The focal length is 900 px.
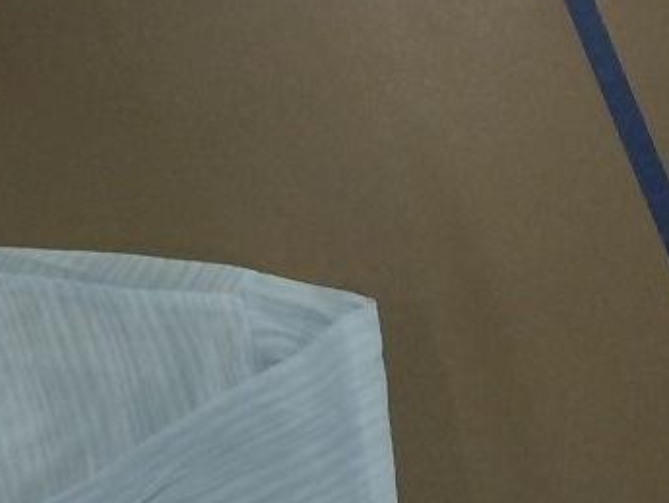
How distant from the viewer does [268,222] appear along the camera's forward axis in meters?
0.33

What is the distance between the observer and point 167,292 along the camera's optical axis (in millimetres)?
325

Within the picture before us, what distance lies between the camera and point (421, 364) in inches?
12.36

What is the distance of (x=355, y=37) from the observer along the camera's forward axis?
1.105 ft

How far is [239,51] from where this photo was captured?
340mm

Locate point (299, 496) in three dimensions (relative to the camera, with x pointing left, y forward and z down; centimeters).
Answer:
(1.2, 30.7, 8.4)

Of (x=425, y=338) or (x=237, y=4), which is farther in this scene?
(x=237, y=4)

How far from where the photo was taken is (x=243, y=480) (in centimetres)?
31.1

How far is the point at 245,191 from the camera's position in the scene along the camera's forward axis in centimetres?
33.1

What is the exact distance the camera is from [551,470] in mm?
305

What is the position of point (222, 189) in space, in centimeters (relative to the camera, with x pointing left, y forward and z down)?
(4.2, 33.2, -2.3)

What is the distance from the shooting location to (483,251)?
31.9 cm

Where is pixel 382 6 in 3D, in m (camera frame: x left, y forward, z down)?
(-0.018, 0.338, -0.092)

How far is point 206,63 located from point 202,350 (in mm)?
109

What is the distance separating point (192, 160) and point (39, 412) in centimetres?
10.8

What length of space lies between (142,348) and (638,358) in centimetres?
17.4

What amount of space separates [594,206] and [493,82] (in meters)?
0.06

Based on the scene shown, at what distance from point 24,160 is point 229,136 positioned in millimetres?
80

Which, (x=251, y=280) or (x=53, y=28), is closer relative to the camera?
(x=251, y=280)

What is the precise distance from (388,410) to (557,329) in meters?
0.07
